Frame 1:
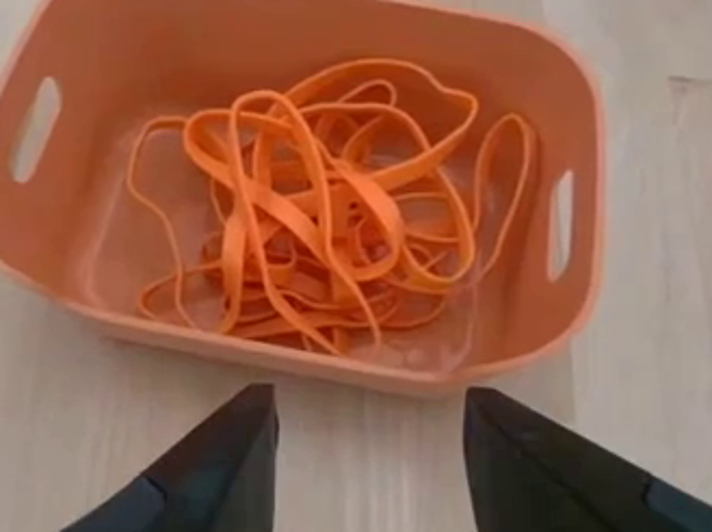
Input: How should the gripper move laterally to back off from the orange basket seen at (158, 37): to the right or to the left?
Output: right
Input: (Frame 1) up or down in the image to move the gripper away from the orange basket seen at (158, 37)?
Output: down
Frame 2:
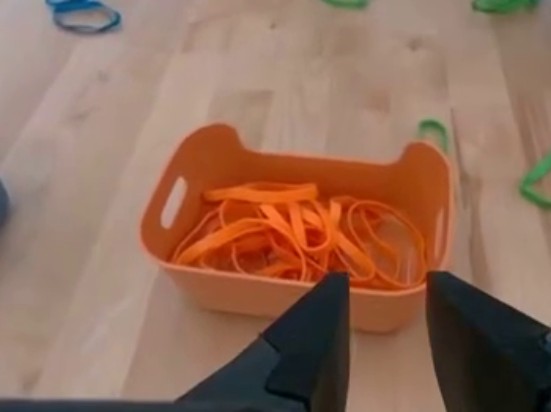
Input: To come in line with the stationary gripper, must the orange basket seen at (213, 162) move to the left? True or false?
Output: false
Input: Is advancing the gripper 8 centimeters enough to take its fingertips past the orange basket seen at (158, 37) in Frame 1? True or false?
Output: false
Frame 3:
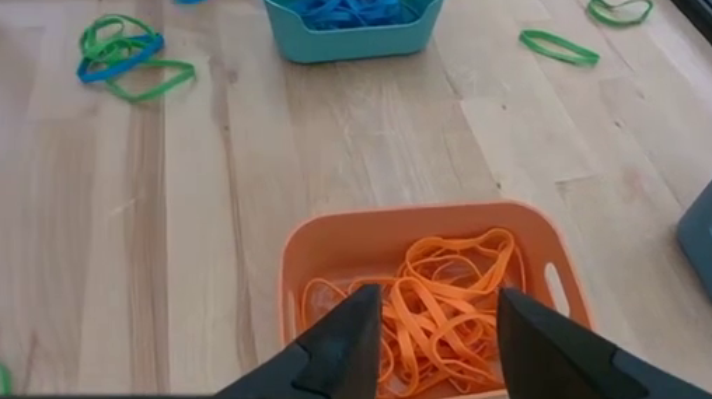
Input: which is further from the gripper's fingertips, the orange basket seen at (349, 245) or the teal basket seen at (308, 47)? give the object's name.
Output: the teal basket
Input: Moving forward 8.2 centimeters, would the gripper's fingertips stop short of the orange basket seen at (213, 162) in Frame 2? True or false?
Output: true
